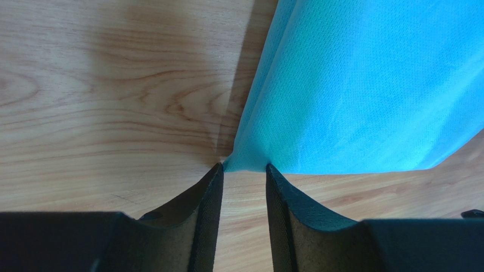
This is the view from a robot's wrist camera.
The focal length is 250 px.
Should the TCP slide left or right to align with the mint t-shirt at 363,85? Tell me briefly.
Right, no doubt.
How far forward along the tool axis does the mint t-shirt at 363,85 sit relative to the gripper's fingertips? No need to be exact. Tell me briefly.
Close to 36 mm.
